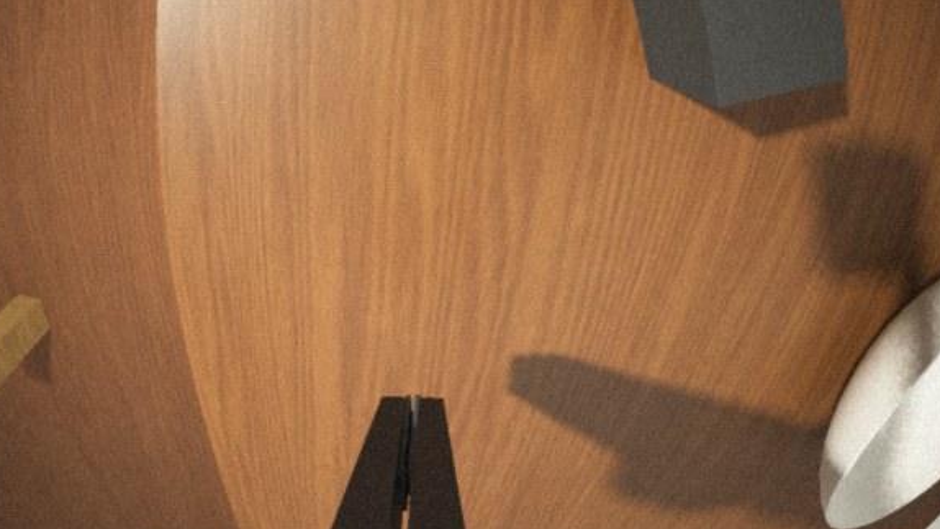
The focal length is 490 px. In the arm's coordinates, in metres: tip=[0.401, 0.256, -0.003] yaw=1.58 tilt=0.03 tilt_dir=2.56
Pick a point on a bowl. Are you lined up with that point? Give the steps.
Bowl: pixel (917, 421)
Where the gripper would land: (420, 327)
Gap right in the image ≈ 0.300 m
Gap up in the image ≈ -0.080 m
Image right, in the arm's axes = (cos(yaw), sin(yaw)) = (cos(1.58), sin(1.58)) = (-0.009, 1.000)
Image up, in the arm's axes = (-sin(yaw), cos(yaw)) = (-1.000, -0.009)
Move = gap right * image right + gap up * image up = 0.300 * (-0.009, 1.000) + (-0.080) * (-1.000, -0.009) = (0.077, 0.301) m
New position = tip + move = (0.401, 0.256) + (0.077, 0.301) = (0.478, 0.557) m
Length of the move = sqrt(0.077^2 + 0.301^2) = 0.311 m
Lined up (within 0.02 m)? 0.311 >= 0.02, so no
